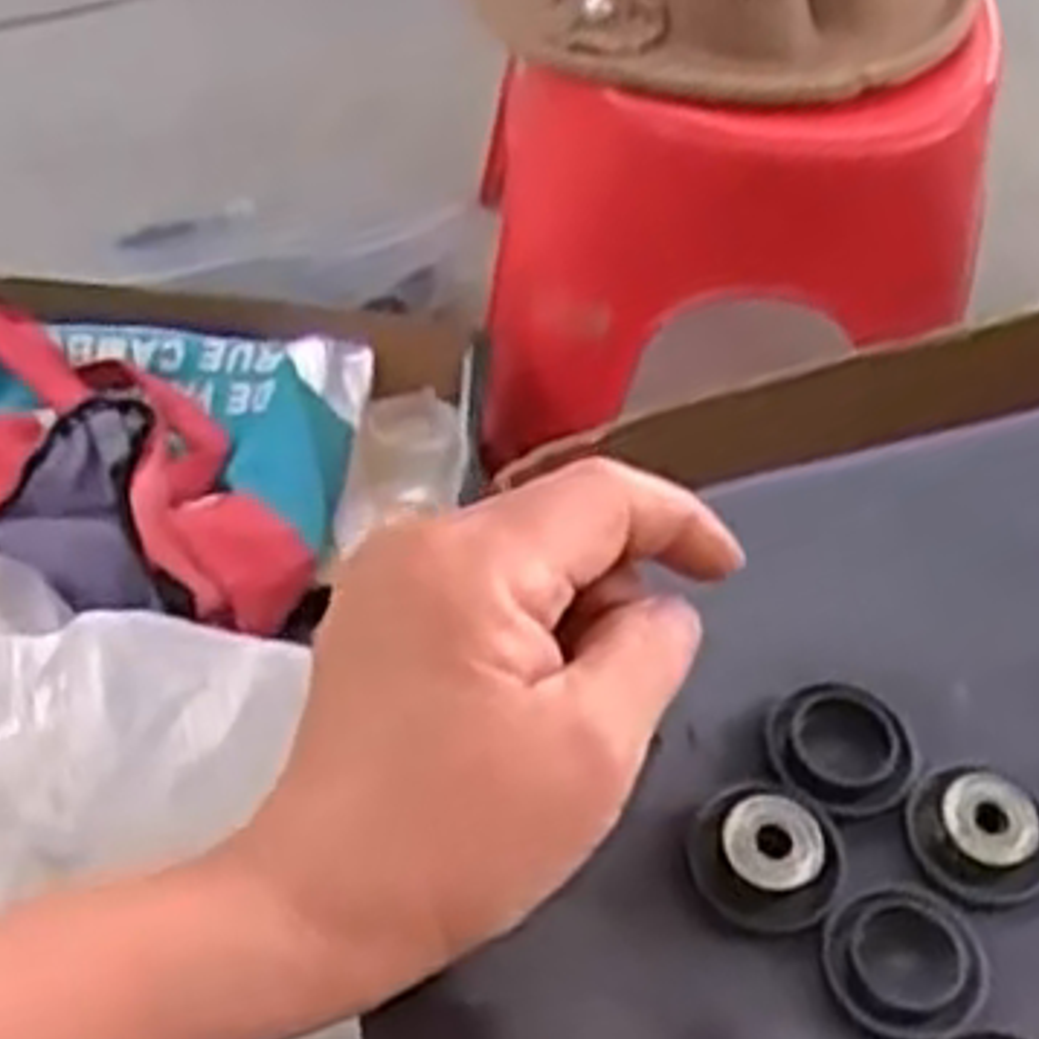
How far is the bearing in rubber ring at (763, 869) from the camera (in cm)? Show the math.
Edges: (685, 861), (841, 861)
Actual size ~ 3.3 cm
Size in the image = 841 - 685 = 156 px
Focal length ~ 1810 px
Distance from the camera = focal length * actual size / size in the image = 1810 * 3.3 / 156 = 38.3 cm
